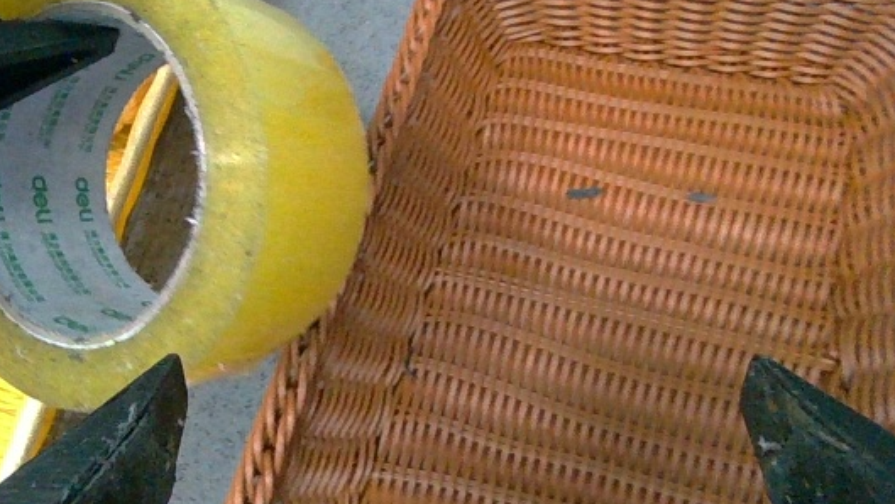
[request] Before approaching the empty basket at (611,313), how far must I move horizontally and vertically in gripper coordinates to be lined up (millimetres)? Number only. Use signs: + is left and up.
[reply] (-88, -114)
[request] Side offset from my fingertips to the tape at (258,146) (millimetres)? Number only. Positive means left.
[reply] +36
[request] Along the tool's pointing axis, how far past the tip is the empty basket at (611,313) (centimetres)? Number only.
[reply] 16.1
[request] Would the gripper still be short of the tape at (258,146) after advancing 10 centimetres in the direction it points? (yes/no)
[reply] no
